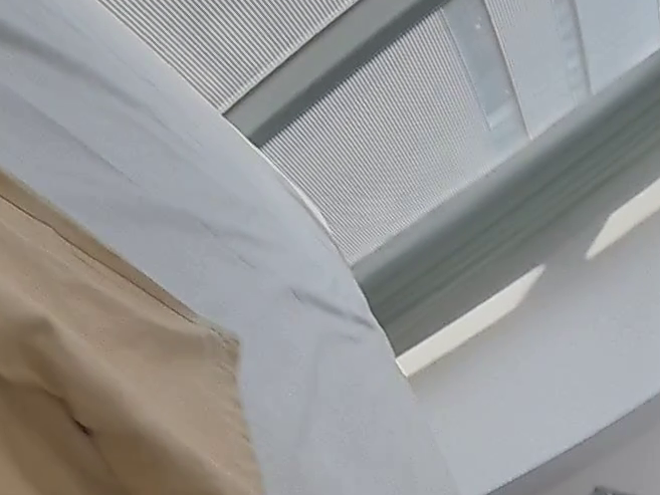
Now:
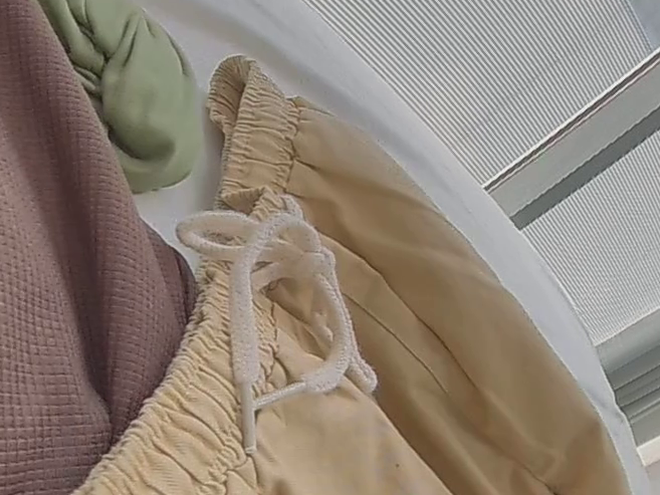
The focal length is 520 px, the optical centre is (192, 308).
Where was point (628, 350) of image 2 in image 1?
[395, 258]
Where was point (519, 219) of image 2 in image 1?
[261, 130]
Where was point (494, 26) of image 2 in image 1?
out of view
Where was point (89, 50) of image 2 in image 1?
out of view
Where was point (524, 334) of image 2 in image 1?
out of view
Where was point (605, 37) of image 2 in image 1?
out of view
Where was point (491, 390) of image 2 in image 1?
out of view
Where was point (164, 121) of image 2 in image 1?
out of view
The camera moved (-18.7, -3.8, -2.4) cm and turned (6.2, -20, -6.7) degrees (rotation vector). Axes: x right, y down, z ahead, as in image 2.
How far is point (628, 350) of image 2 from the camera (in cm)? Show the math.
In image 1: (395, 258)
Lens distortion: too large to triangulate
Depth by eye ≈ 142.6 cm
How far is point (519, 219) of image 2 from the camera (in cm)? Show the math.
In image 1: (261, 130)
Lens distortion: too large to triangulate
Depth by eye ≈ 127.9 cm
